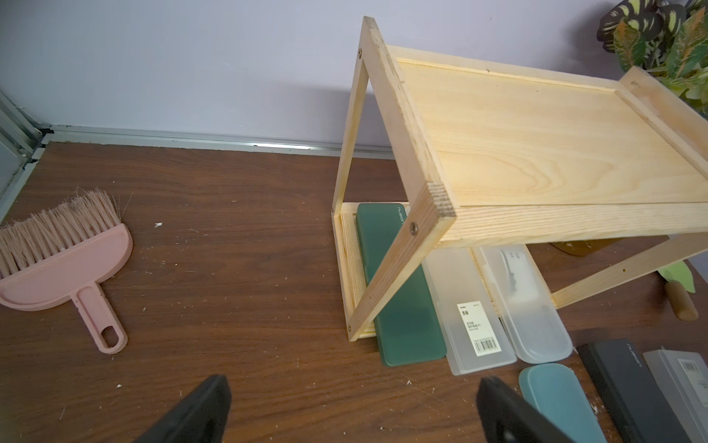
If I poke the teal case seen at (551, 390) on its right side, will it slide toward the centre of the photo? yes
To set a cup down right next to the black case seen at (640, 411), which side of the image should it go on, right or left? right
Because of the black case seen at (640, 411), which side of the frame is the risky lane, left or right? right
